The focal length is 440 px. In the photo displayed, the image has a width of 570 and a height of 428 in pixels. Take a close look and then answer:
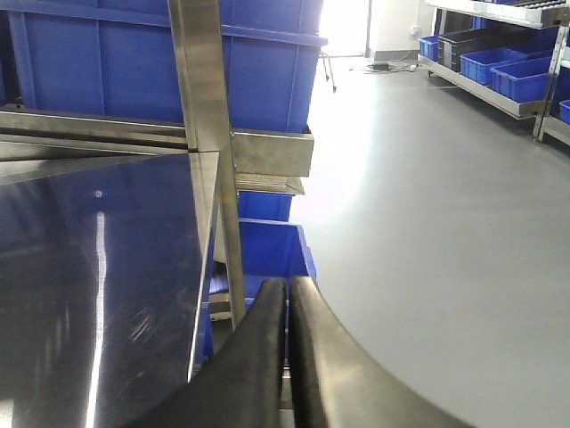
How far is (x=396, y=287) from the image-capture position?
5.216 ft

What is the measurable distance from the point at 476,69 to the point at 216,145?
10.536 feet

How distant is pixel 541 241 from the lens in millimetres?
1829

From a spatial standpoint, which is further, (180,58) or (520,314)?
(520,314)

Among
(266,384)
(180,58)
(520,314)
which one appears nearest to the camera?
(266,384)

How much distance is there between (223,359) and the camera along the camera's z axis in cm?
7.8

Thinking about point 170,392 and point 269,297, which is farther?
point 170,392

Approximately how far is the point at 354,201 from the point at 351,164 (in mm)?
465

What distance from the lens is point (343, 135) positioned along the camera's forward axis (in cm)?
303.0

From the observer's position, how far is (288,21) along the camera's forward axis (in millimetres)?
679

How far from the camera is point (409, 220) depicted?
2003 millimetres

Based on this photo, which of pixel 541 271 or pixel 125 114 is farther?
pixel 541 271

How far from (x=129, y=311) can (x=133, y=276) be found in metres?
0.045

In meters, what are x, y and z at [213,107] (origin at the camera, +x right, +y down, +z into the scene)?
(-0.100, -0.130, 0.626)

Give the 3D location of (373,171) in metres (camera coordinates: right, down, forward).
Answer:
(0.505, -0.157, 2.491)

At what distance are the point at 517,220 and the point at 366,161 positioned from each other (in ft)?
2.950

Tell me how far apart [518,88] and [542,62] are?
0.456m

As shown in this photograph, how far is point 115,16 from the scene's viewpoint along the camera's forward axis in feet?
2.081

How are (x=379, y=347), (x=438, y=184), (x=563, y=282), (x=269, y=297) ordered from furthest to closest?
1. (x=438, y=184)
2. (x=563, y=282)
3. (x=379, y=347)
4. (x=269, y=297)

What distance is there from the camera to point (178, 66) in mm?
600

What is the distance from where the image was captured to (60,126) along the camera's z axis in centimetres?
66.2

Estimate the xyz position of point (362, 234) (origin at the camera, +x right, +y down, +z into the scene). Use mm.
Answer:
(342, 150, 1913)

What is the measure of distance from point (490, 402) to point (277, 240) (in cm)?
70.7
